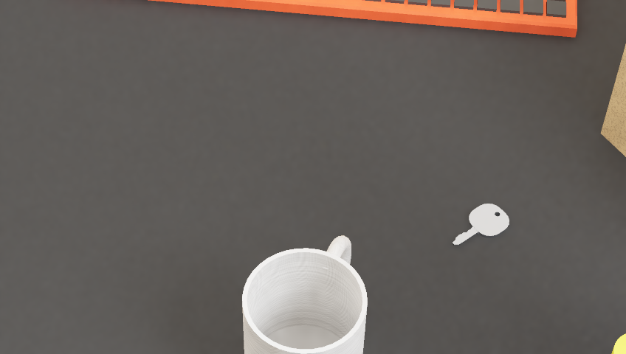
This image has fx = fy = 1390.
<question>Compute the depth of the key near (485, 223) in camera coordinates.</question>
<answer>1024mm</answer>
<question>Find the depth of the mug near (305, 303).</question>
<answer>944mm</answer>
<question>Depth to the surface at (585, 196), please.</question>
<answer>1045mm</answer>
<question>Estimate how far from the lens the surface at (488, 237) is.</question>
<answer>1020mm</answer>
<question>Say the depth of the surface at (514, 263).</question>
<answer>1006mm</answer>
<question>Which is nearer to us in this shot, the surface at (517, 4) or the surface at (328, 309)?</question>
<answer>the surface at (328, 309)</answer>
